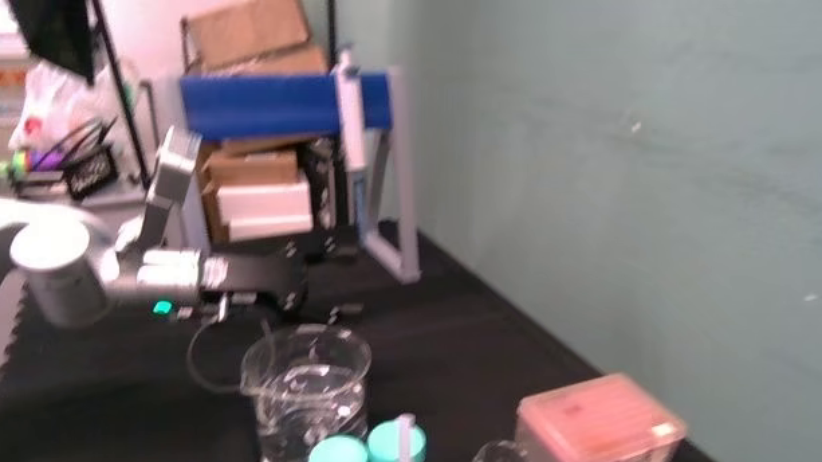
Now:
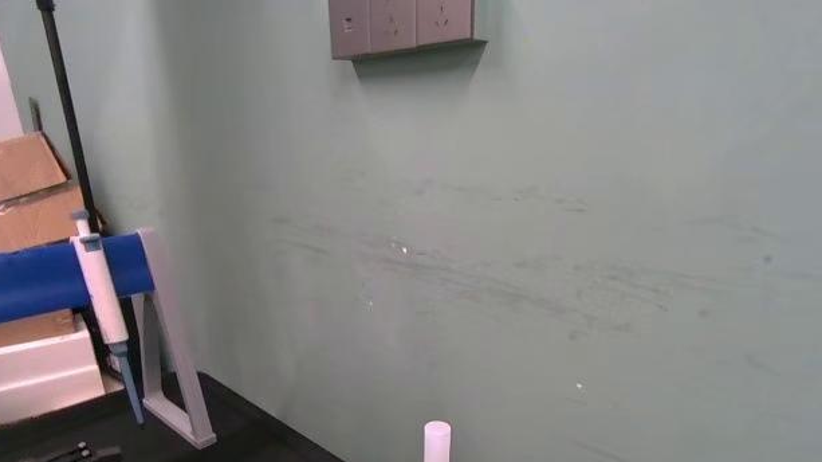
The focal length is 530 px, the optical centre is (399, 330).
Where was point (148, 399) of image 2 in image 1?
[367, 234]
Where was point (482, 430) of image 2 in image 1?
[675, 330]
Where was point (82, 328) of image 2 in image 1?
[303, 180]
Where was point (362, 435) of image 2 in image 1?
[543, 318]
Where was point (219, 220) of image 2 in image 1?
[442, 86]
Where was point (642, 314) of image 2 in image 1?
out of view
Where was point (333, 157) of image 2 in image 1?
[578, 17]
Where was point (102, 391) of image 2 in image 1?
hidden
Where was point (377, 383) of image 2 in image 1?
[571, 267]
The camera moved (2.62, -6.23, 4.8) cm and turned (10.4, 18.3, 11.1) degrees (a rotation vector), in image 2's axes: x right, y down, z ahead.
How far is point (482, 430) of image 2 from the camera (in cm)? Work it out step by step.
Match in image 1: (675, 330)
Lens distortion: small
Without the rotation = (675, 330) rotated by (-10.4, -18.3, -11.1) degrees = (491, 389)
Disparity in y = 389 - 430 = -41 px
Pixels from centre = 389 - 330 = 59 px
Depth = (focal length * move down - pixels from centre * move ahead) / disparity = (530 * (-6.23) - 59 * 4.8) / (-41) = (-3301.9 - 283.2) / (-41) = -3585.1 / (-41) = 87.4 cm
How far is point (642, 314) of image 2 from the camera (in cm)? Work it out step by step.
Match in image 1: out of view, so can't triangulate
Depth by eye: about 63.1 cm
